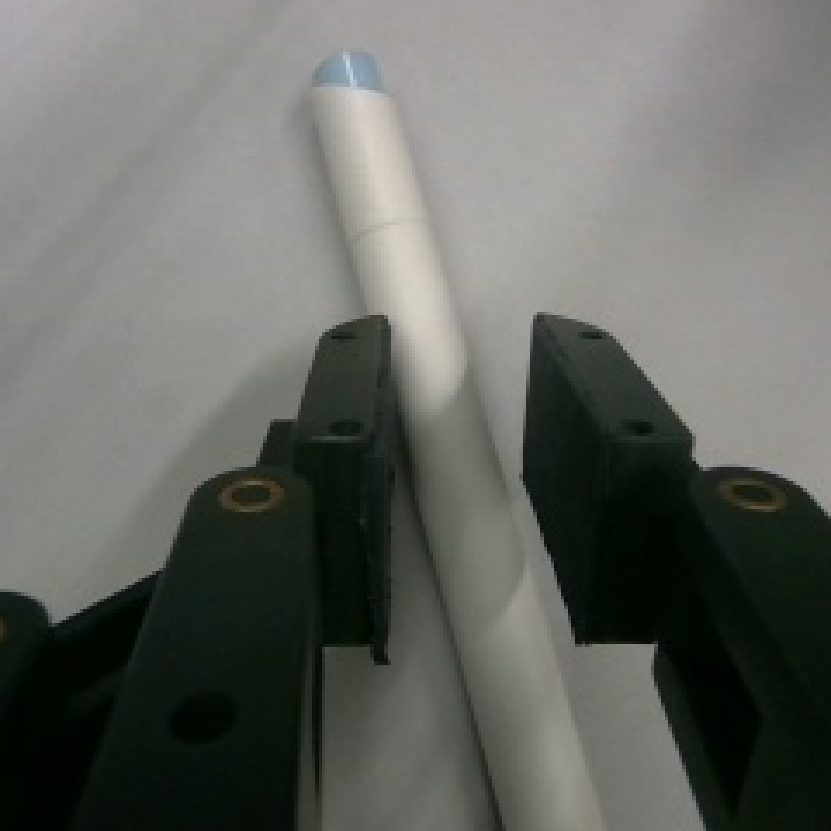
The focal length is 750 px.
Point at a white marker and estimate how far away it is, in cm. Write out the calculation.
Location: (420, 347)
Edges: (413, 457), (490, 436)
Size in pixels = sqrt((490 - 413)^2 + (457 - 436)^2) = 80 px
Actual size: about 1.1 cm
Distance from the camera = focal length * actual size / size in pixels = 750 * 1.1 / 80 = 10.3 cm
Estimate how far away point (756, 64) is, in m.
0.142
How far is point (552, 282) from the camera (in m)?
0.124
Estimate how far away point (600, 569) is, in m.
0.077
